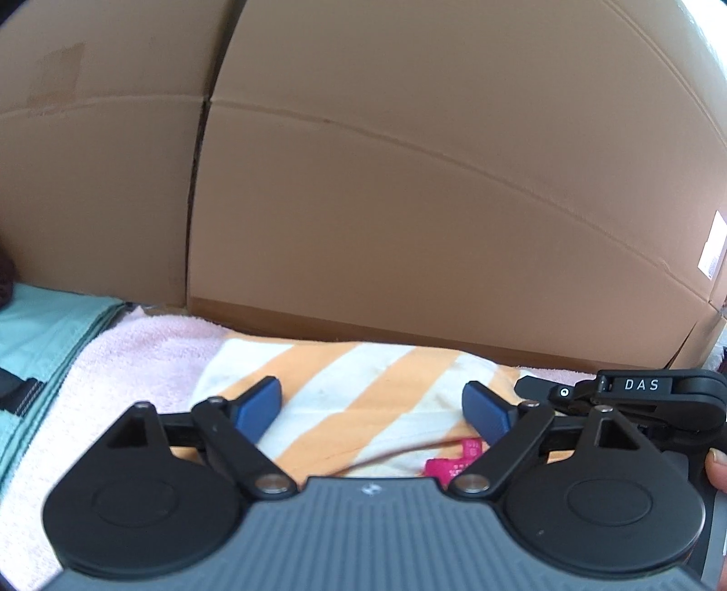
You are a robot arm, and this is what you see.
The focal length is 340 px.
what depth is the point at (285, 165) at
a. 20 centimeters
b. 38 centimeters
a. 20 centimeters
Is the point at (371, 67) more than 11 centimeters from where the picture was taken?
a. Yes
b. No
a. Yes
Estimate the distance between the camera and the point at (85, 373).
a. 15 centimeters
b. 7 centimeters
a. 15 centimeters
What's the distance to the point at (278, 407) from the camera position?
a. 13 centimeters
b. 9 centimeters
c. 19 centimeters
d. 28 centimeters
a. 13 centimeters
